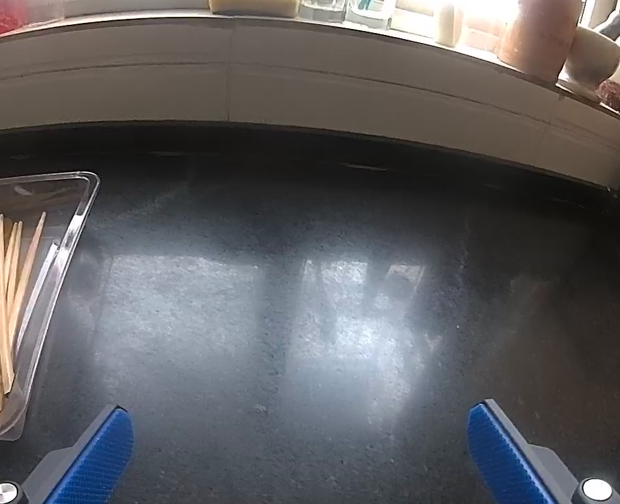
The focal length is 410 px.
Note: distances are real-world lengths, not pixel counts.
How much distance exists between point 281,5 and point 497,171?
370 mm

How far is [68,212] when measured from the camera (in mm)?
351

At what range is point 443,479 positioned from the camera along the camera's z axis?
21.6 centimetres

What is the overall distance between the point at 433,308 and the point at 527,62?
1.286ft

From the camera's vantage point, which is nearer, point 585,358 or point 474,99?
point 585,358

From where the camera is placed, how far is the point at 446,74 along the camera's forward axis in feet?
1.558

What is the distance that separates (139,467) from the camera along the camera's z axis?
7.66 inches

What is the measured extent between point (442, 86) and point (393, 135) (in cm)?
9.5

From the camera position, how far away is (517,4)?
0.445 metres

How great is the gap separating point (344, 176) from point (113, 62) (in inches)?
12.55

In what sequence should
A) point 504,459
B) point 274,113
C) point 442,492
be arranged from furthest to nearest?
point 274,113, point 442,492, point 504,459

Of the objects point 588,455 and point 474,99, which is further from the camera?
point 474,99

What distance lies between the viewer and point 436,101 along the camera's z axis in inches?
19.59

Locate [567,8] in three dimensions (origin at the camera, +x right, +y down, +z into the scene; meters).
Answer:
(0.345, -0.335, 0.404)

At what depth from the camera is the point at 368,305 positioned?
1.077 ft

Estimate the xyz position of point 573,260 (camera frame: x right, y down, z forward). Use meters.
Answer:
(0.335, 0.003, 0.450)

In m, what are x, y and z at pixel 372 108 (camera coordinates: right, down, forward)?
(0.079, -0.182, 0.500)

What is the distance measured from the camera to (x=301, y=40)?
438 mm

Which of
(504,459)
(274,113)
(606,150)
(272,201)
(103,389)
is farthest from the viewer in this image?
(606,150)

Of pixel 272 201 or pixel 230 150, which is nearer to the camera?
pixel 272 201

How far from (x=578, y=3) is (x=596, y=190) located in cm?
32.2

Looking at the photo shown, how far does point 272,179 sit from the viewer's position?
1.535 ft

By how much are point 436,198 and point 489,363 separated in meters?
0.254
